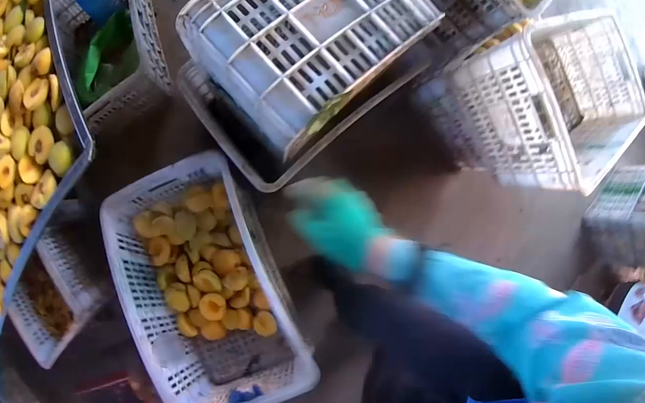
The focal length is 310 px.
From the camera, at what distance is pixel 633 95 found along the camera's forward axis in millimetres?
532

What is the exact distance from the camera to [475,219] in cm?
105.5

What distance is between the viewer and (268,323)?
79.5 cm

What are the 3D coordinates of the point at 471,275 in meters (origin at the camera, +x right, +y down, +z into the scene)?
(0.148, 0.077, 0.285)

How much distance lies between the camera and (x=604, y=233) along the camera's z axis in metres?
1.068

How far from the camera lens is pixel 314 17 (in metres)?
0.402

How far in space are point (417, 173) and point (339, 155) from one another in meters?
0.294

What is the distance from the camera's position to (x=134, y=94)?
71.1cm

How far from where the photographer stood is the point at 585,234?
114.1 cm

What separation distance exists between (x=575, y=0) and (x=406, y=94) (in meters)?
1.454

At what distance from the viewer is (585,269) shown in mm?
1206

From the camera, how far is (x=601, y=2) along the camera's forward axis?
1.152 meters

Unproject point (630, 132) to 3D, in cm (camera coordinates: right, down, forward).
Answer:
(79.2, -19.0, 50.6)

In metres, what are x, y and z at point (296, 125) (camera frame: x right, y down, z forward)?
(-0.037, -0.098, 0.404)

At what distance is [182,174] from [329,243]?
0.482 meters

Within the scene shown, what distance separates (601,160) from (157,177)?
1023 mm
